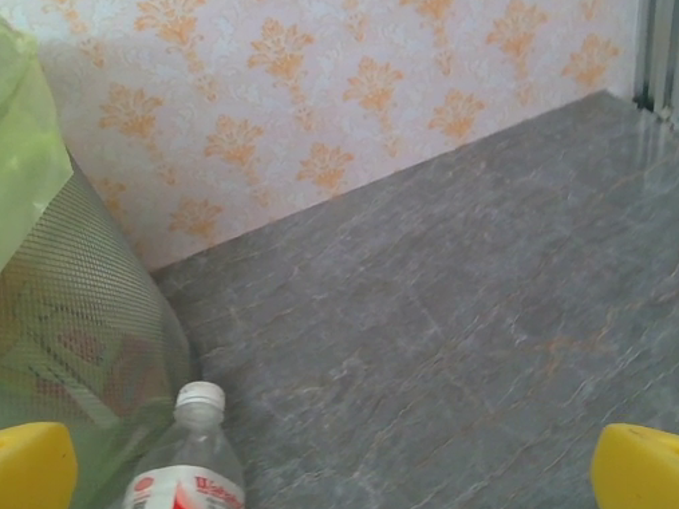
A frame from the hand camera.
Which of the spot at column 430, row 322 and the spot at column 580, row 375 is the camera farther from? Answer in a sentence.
In terms of distance to the camera, between the spot at column 430, row 322 and the spot at column 580, row 375 the larger belongs to the spot at column 430, row 322.
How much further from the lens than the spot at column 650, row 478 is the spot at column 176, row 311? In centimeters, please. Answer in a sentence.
Relative to the spot at column 650, row 478, the spot at column 176, row 311 is further back by 41.6 centimetres.
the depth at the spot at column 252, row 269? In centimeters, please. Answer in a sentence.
Measured from the camera, the spot at column 252, row 269 is 50.5 centimetres away.
